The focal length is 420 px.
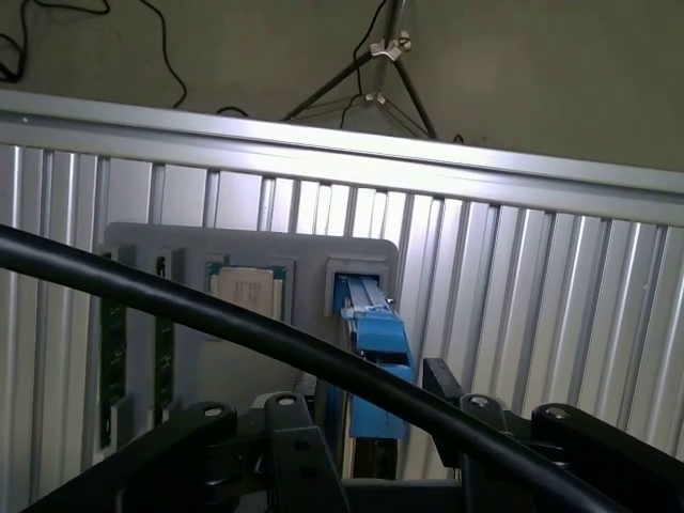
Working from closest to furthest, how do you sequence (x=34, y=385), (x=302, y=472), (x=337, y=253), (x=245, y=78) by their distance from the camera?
(x=302, y=472)
(x=337, y=253)
(x=34, y=385)
(x=245, y=78)

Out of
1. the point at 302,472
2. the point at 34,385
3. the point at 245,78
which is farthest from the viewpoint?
the point at 245,78

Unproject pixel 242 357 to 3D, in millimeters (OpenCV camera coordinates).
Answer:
(-71, 68, 298)

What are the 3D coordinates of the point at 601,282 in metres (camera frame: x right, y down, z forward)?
(0.185, 0.015, 0.297)

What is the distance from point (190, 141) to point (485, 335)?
248 mm

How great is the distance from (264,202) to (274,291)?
63 millimetres

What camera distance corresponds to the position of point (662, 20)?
1.108 meters

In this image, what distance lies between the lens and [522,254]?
29.6 centimetres

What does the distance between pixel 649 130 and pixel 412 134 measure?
65.5cm

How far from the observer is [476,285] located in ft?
0.978

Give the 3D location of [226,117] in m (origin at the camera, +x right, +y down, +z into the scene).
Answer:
(-0.079, -0.099, 0.287)

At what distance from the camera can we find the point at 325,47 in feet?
3.591

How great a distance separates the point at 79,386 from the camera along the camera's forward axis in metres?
0.308

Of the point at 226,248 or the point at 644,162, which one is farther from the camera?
the point at 644,162

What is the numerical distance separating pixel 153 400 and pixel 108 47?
1.157 m

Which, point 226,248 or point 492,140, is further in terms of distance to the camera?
point 492,140

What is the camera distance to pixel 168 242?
0.288 meters

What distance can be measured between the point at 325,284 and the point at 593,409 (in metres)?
0.217

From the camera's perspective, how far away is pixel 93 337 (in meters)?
0.304

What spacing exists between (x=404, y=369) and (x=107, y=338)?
0.223 m

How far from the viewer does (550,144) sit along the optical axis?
111.6 centimetres

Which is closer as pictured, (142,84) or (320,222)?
(320,222)

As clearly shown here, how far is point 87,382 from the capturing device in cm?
30.7
